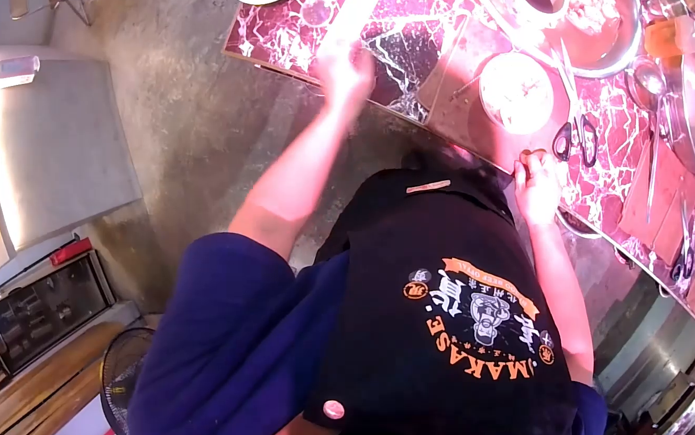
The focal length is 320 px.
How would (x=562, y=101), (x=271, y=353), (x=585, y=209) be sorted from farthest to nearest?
(x=585, y=209)
(x=562, y=101)
(x=271, y=353)

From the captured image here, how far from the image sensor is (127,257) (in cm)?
194.0

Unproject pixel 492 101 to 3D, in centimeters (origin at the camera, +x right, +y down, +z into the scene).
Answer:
(24.7, -19.2, 47.8)

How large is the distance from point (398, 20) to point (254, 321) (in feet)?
1.817

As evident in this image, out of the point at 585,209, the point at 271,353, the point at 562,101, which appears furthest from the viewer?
the point at 585,209

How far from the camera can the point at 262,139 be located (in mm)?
1483

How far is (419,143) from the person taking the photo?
135.3cm

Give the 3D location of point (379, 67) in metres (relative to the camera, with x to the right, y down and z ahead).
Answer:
(0.063, -0.274, 0.543)

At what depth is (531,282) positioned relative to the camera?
0.308 metres

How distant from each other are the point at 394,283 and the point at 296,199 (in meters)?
0.205

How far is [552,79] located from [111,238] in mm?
2704

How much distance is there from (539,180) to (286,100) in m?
1.181

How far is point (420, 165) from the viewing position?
1337 mm

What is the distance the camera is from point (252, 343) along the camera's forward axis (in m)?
0.209

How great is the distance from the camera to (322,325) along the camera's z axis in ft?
0.756

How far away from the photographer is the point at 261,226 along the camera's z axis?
1.279 feet

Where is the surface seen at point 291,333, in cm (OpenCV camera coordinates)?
(-3.9, 8.4, 22.1)

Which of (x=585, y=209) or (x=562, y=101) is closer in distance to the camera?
(x=562, y=101)

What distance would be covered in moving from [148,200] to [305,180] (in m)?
1.750

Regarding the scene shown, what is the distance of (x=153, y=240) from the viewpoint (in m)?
1.813

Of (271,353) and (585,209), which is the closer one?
(271,353)

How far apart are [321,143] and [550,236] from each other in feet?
1.298
